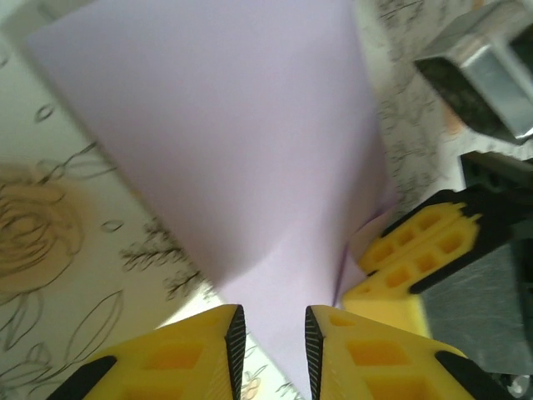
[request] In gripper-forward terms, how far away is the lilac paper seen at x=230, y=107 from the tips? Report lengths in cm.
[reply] Around 3.2 centimetres.
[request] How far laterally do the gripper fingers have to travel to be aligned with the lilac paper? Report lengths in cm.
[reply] Left 1.4 centimetres.
